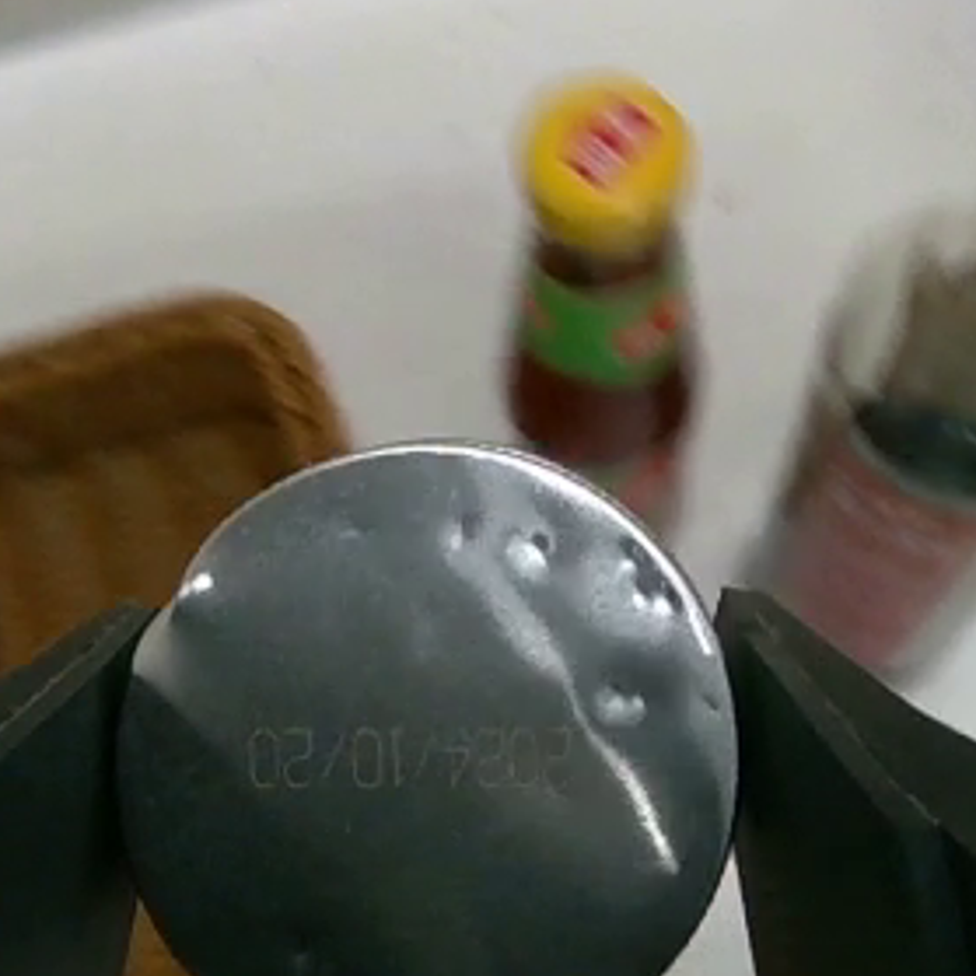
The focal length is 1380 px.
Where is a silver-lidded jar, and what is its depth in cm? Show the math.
Position in the image: (428, 757)
Endpoints: (120, 764), (736, 764)
Size in pixels = 736 - 120 = 616 px
Actual size ≈ 5.4 cm
Depth = focal length × actual size / size in pixels = 1380 × 5.4 / 616 = 12.1 cm
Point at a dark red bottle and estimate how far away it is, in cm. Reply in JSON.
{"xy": [599, 285], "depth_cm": 27.8}
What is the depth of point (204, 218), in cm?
48.3
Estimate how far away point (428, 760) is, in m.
0.119
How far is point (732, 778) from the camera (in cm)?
11.9
